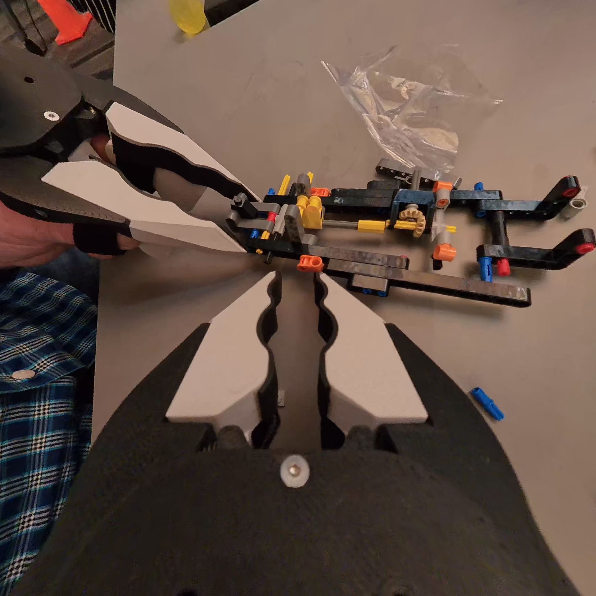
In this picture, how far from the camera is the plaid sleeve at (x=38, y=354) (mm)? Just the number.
184

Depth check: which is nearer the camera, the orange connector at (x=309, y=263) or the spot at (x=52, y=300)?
orange connector at (x=309, y=263)

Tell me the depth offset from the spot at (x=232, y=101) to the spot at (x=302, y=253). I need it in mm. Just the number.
-96

